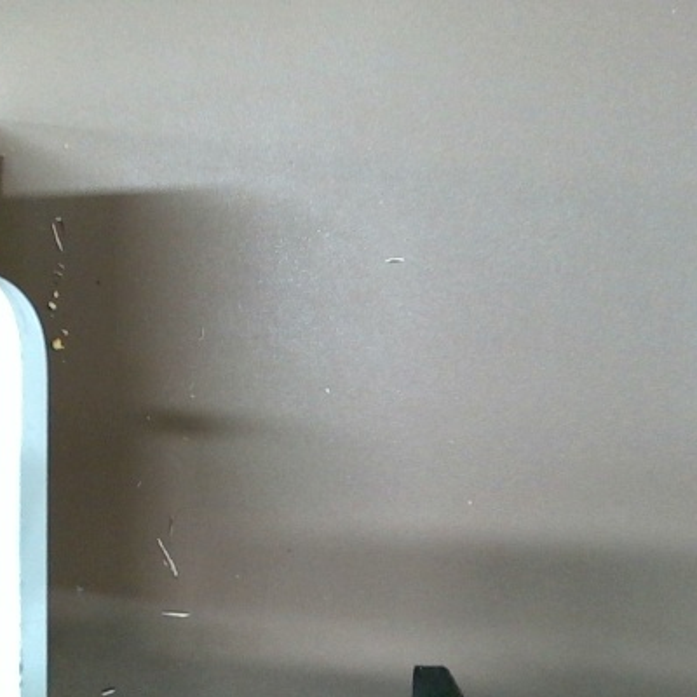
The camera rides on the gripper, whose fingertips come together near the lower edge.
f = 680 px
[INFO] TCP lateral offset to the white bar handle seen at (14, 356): 1.5 inches left.
